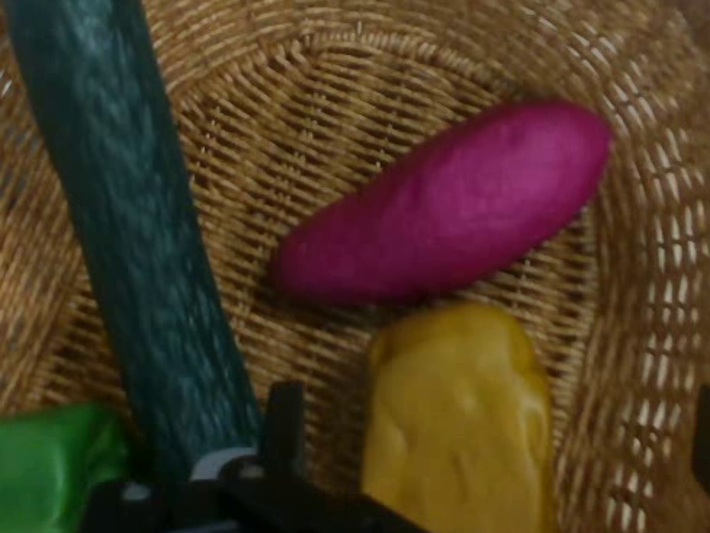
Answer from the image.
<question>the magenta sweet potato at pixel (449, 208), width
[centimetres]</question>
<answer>4.5</answer>
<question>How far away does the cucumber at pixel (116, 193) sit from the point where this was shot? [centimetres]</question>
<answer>23.3</answer>
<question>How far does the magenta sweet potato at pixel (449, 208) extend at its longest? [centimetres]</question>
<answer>10.8</answer>
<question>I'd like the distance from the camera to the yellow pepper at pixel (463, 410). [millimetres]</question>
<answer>238</answer>
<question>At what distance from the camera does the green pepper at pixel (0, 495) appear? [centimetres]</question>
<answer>23.6</answer>
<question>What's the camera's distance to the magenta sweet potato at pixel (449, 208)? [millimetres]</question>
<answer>261</answer>
